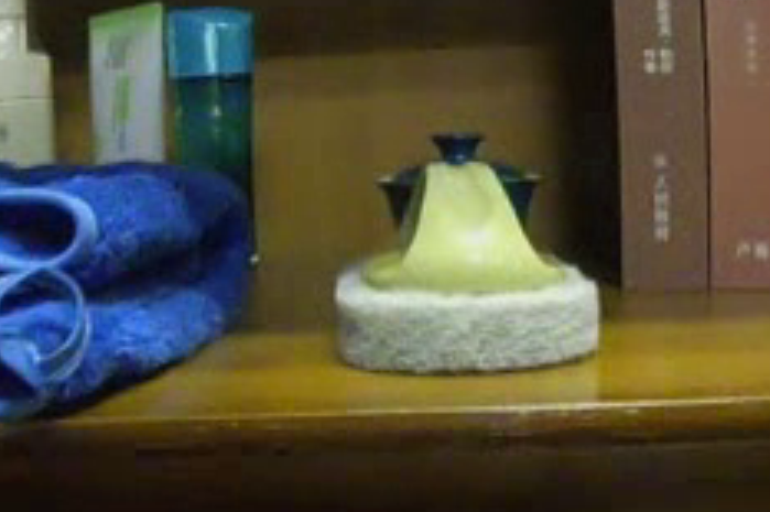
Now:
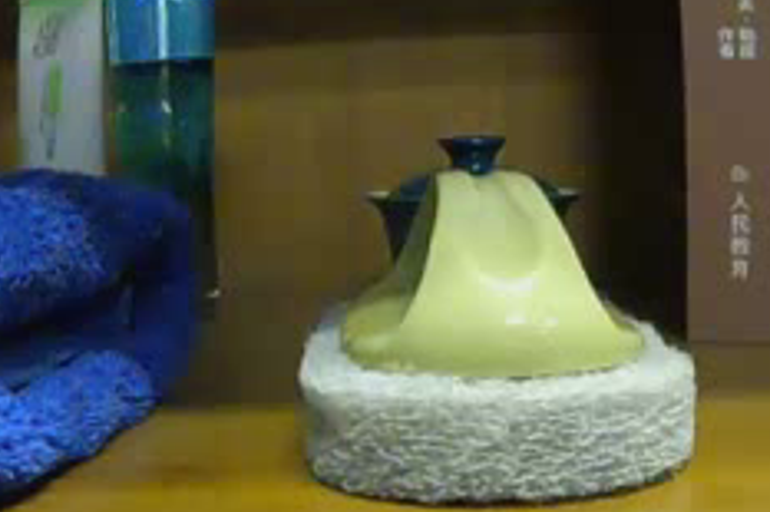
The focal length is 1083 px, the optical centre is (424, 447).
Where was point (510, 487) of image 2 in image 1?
[473, 361]
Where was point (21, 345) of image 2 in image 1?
[141, 281]
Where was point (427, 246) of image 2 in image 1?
[418, 217]
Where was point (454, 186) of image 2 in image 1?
[438, 173]
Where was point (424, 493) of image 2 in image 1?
[418, 367]
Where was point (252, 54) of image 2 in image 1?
[281, 67]
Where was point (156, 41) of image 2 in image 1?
[206, 59]
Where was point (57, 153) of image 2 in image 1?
[129, 147]
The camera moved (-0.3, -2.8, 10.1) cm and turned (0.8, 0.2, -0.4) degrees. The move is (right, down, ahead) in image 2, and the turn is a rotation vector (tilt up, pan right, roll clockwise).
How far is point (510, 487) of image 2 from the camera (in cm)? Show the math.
Match in image 1: (473, 361)
Lens distortion: too large to triangulate
Estimated depth ≈ 17.7 cm
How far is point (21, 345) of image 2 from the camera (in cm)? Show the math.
Match in image 1: (141, 281)
Lens distortion: too large to triangulate
Estimated depth ≈ 20.5 cm
